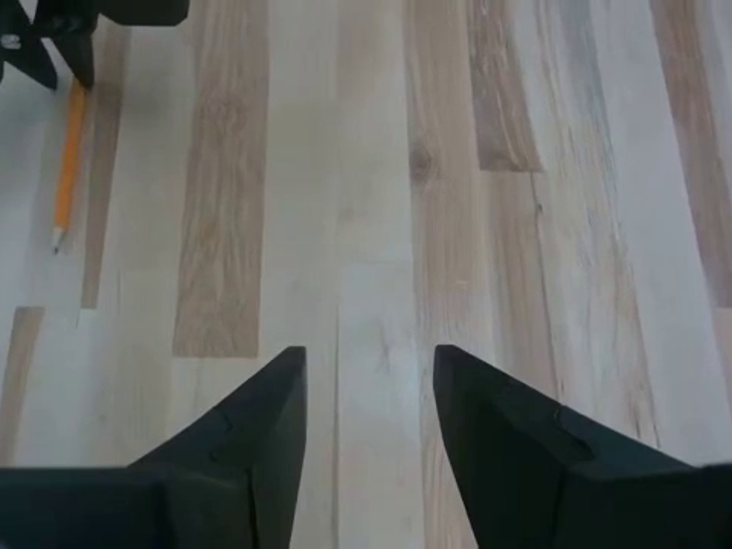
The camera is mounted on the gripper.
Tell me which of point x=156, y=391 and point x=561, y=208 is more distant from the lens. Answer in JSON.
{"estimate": "point x=561, y=208"}
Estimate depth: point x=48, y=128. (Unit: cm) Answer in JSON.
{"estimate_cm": 28.2}
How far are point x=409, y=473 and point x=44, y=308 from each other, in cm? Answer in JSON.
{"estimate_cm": 21.5}
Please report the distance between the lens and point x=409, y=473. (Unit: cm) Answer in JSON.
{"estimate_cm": 25.9}
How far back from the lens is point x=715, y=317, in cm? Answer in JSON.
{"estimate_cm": 30.4}
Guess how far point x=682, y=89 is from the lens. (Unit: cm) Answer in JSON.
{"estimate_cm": 34.5}
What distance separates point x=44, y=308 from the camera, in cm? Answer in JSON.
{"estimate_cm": 25.4}
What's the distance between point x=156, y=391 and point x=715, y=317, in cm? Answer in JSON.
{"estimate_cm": 32.0}
